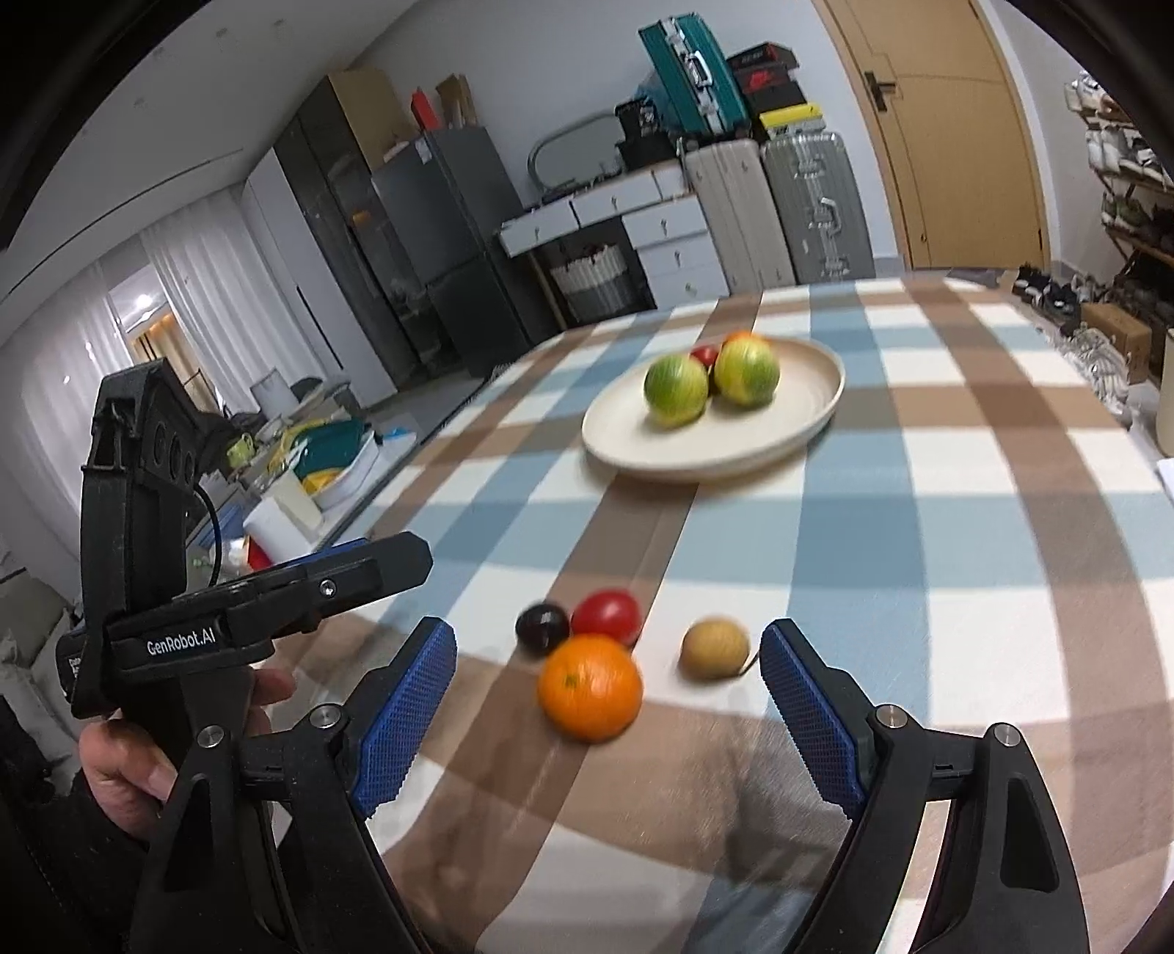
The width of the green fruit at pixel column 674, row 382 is 1.8 in.
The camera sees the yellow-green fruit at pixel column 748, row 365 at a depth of 11.4 in.
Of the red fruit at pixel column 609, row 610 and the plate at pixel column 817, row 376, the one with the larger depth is the plate.
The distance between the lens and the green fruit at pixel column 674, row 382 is 12.0 in.
